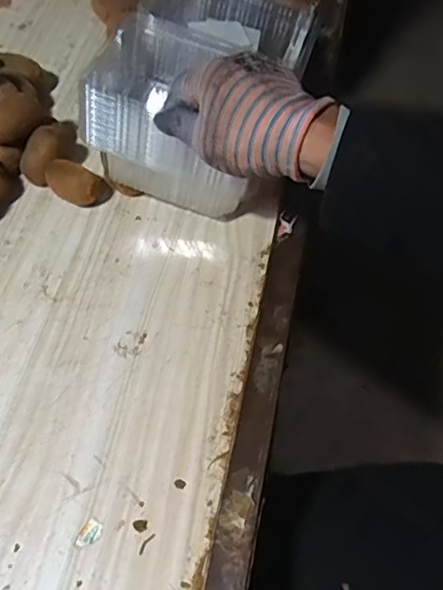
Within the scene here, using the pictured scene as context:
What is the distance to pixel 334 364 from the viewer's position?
1279 millimetres

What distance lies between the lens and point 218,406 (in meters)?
0.46

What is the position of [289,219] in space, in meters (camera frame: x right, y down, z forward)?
(0.063, -0.070, 0.526)

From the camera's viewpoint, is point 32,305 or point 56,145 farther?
point 56,145

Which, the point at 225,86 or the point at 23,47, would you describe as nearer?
the point at 225,86

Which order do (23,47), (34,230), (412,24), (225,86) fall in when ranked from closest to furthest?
(225,86) < (34,230) < (23,47) < (412,24)

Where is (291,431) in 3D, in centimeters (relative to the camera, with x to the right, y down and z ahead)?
(15.5, 30.5, 119.8)

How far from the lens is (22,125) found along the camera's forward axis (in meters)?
0.58

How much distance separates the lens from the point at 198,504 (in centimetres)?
41.8

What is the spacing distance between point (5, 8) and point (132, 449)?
651mm

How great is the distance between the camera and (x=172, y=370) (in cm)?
48.0

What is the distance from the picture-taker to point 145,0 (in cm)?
57.6

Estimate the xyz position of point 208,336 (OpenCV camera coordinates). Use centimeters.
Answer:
(-1.2, 3.9, 49.9)

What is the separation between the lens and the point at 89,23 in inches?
29.28

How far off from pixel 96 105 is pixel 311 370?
92.2 centimetres

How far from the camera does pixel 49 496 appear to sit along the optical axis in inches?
16.70

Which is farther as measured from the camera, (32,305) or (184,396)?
(32,305)

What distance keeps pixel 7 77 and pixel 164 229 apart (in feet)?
0.85

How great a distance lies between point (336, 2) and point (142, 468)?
58.6 centimetres

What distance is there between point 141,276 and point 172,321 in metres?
0.06

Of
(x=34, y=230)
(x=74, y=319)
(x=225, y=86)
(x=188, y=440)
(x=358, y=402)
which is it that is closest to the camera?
(x=225, y=86)

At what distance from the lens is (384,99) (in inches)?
69.95

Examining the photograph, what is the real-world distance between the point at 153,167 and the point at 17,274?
0.576 ft
